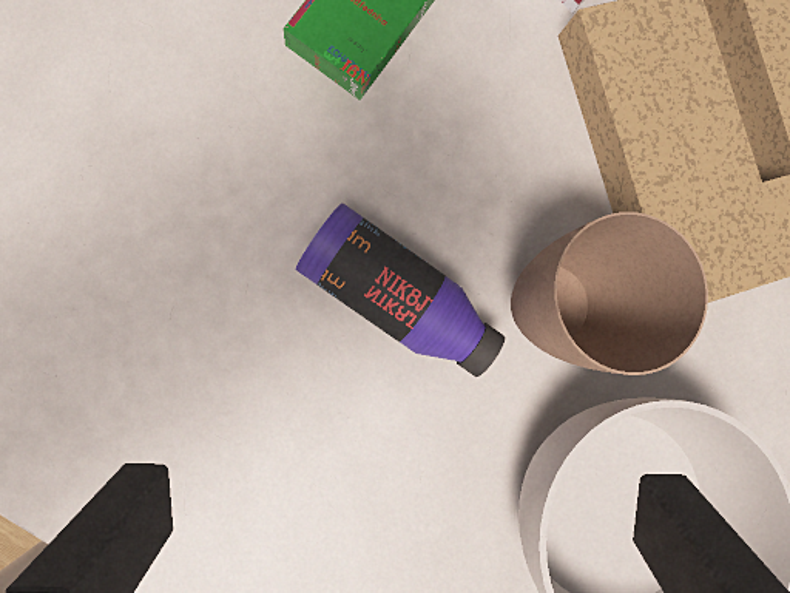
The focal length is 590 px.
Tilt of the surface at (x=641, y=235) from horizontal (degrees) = 88
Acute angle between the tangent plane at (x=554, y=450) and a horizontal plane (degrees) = 85
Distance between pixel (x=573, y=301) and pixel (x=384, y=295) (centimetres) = 13.4
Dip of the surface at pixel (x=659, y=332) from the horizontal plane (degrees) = 87
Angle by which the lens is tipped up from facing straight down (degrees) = 8
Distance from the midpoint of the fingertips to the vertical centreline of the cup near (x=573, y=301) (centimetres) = 14.1
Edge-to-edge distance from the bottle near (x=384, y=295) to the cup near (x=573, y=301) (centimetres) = 1.1
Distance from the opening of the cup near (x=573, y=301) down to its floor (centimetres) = 10.0
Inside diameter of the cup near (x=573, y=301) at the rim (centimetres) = 7.5
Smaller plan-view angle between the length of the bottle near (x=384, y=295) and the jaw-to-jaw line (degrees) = 34
